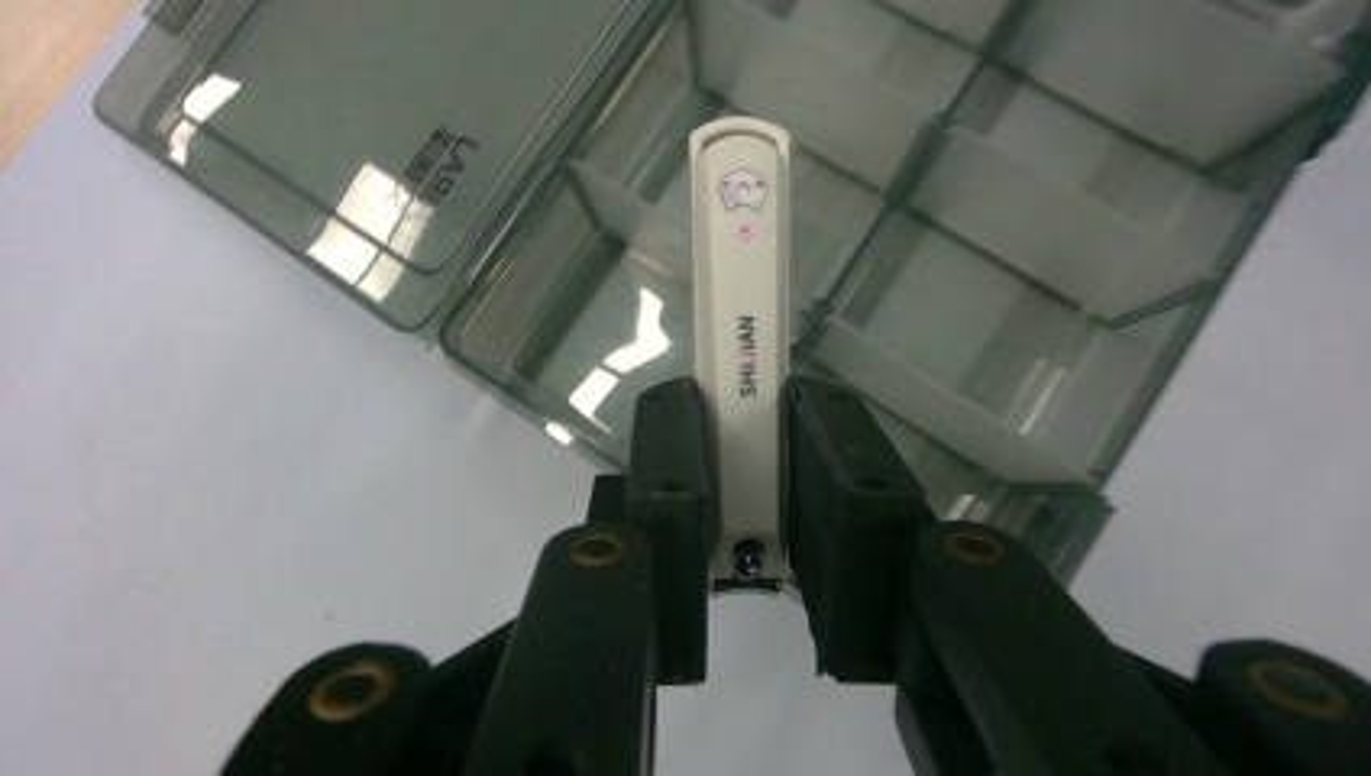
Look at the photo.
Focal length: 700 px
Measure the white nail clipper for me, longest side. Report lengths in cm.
6.3 cm
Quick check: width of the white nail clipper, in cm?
1.2 cm
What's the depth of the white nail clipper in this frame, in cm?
9.3 cm
